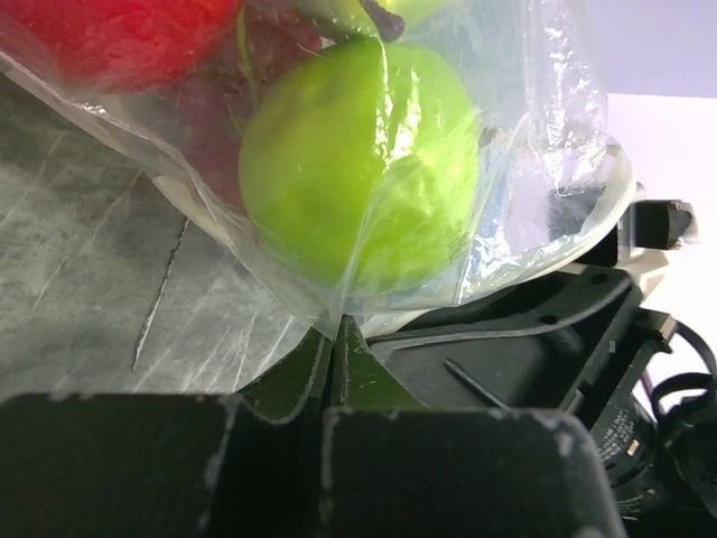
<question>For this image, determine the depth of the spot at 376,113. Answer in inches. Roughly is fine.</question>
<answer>4 in.</answer>
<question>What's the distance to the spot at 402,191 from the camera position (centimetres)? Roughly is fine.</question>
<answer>11 cm.</answer>
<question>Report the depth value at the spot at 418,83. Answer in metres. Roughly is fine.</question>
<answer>0.11 m.</answer>
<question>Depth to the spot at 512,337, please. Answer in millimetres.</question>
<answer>172 mm.</answer>
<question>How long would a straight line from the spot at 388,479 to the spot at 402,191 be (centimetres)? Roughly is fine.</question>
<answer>9 cm.</answer>
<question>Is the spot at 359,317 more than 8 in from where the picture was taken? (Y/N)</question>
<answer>N.</answer>
